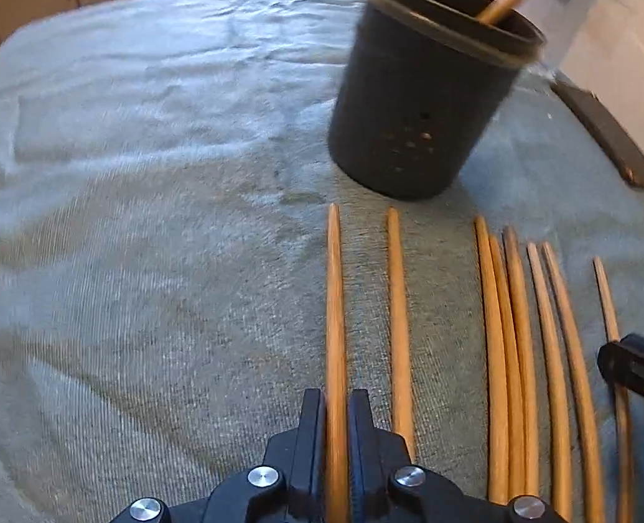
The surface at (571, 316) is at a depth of sixteen centimetres.
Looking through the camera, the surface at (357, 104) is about sixteen centimetres away.
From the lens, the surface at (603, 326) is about sixteen centimetres away.
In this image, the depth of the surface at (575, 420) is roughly thirteen centimetres.
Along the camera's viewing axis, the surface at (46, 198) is sixteen centimetres out.
